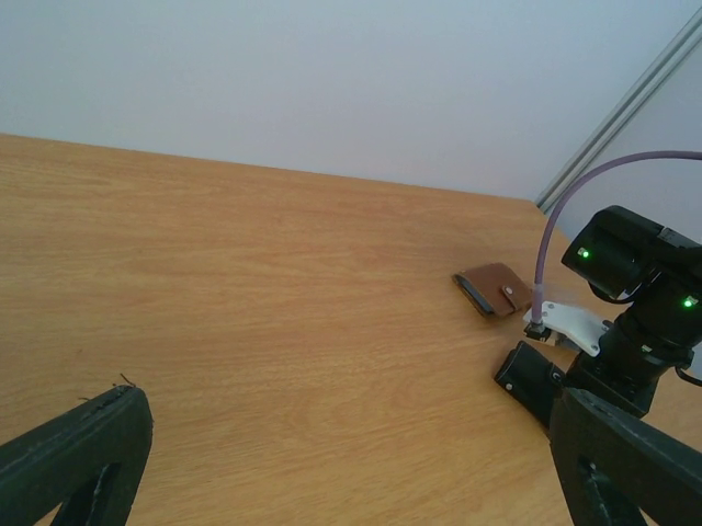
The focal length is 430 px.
From the viewpoint of this photo, point (x=572, y=379) is 41.9 cm away.
In camera coordinates, point (x=76, y=236) has a depth of 38.7 cm.
The depth at point (x=670, y=56) is 71.8 cm.
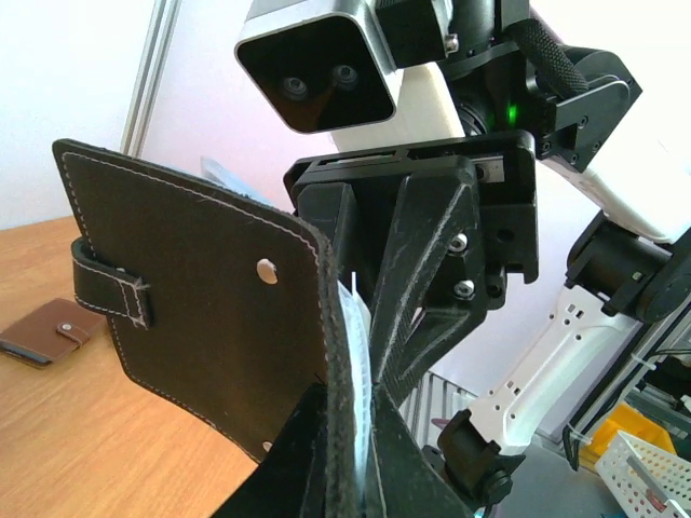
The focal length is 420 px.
From the viewpoint of this photo, point (x=93, y=107) is 72.8 cm away.
In camera coordinates, point (x=436, y=111) has a depth of 15.0 cm.
The depth at point (x=211, y=139) is 80.7 cm.
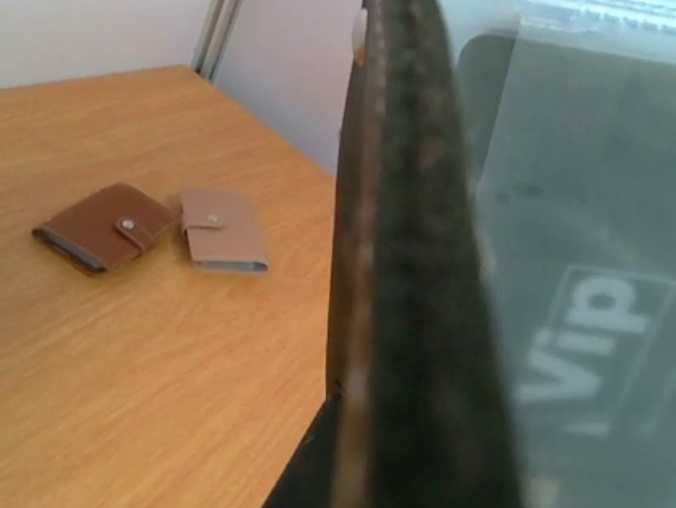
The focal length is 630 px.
From the viewpoint of this photo, point (x=251, y=230) is 64.8 cm away.
In camera coordinates, point (x=34, y=94) has a depth of 70.4 cm.
The depth at point (x=278, y=439) is 49.9 cm.
